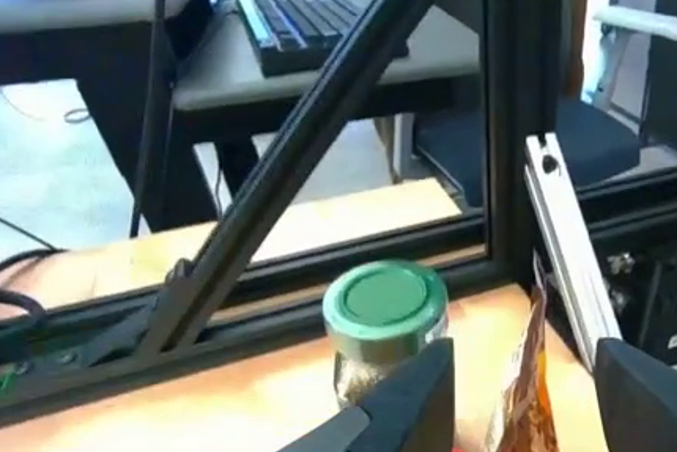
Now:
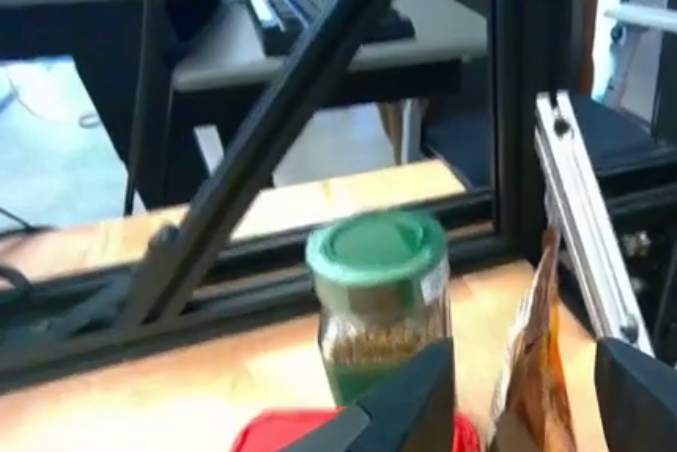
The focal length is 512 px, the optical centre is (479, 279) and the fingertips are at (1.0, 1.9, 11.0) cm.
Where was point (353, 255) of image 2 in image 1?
[364, 311]
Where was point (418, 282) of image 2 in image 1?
[422, 335]
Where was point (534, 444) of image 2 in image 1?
out of view
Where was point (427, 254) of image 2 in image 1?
[430, 308]
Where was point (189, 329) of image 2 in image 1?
[204, 356]
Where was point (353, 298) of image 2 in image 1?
[364, 349]
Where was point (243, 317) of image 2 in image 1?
[255, 342]
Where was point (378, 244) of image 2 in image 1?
[386, 302]
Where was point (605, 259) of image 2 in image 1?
[590, 286]
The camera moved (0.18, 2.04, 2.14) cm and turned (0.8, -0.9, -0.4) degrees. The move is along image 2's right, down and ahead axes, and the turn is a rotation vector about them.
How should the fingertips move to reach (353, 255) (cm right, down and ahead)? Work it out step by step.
Match in image 1: (364, 311)
Lens distortion: small
With the camera's turn undone = (364, 311) rotated by (-0.8, 0.9, 0.4) degrees = (372, 317)
Disparity in y = 317 − 255 = 62 px
Pixels from centre = 317 − 279 = 38 px
Depth = (focal length × move down − pixels from centre × move ahead) / disparity = (512 × 2.04 − 38 × 2.14) / 62 = (1044.48 − 81.32) / 62 = 963.16 / 62 = 15.5 cm
Right of the camera = (x − centre x) × depth / focal length = (353 − 479) × 15.5 / 512 = -3.8 cm
Down from the camera = (y − centre y) × depth / focal length = (255 − 279) × 15.5 / 512 = -0.7 cm
From the fingertips = (right, down, depth) − fingertips = (-3.8, -0.7, 15.5) − (1.0, 1.9, 11.0) = (-4.8, -2.6, 4.5) cm
Between the fingers? no
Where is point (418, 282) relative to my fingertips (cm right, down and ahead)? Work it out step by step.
Match in image 1: (422, 335)
Lens distortion: small
With the camera's turn undone = (422, 335) rotated by (-0.8, 0.9, 0.4) degrees = (430, 342)
Disparity in y = 342 − 282 = 60 px
Pixels from centre = 342 − 279 = 63 px
Depth = (focal length × move down − pixels from centre × move ahead) / disparity = (512 × 2.04 − 63 × 2.14) / 60 = (1044.48 − 134.82) / 60 = 909.66 / 60 = 15.2 cm
Right of the camera = (x − centre x) × depth / focal length = (418 − 479) × 15.2 / 512 = -1.8 cm
Down from the camera = (y − centre y) × depth / focal length = (282 − 279) × 15.2 / 512 = 0.1 cm
From the fingertips = (right, down, depth) − fingertips = (-1.8, 0.1, 15.2) − (1.0, 1.9, 11.0) = (-2.8, -1.8, 4.2) cm
Between the fingers? no
